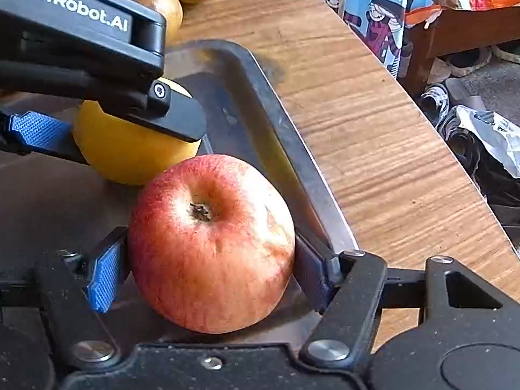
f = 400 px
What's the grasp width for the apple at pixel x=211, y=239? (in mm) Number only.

52

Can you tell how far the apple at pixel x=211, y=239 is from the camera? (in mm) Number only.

115

